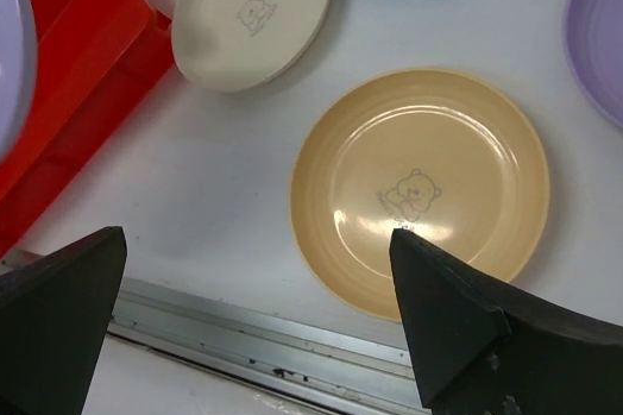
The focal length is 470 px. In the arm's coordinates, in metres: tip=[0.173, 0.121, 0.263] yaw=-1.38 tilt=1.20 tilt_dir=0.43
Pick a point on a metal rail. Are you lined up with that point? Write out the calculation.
Metal rail: at (275, 344)
Where the gripper would land, going straight down: (439, 278)
Gap right in the picture ≈ -0.148 m
Gap up in the picture ≈ -0.053 m
Picture right, in the arm's axes = (cos(yaw), sin(yaw)) = (cos(-1.38), sin(-1.38)) = (0.190, -0.982)
Picture up, in the arm's axes = (-sin(yaw), cos(yaw)) = (0.982, 0.190)
Move = gap right × picture right + gap up × picture up = -0.148 × (0.190, -0.982) + (-0.053) × (0.982, 0.190) = (-0.080, 0.135) m
New position = tip + move = (0.173, 0.121) + (-0.080, 0.135) = (0.093, 0.256) m
Distance to move = √((-0.080)² + 0.135²) = 0.157 m
Lined up (within 0.02 m)? 0.157 ≥ 0.02, so no
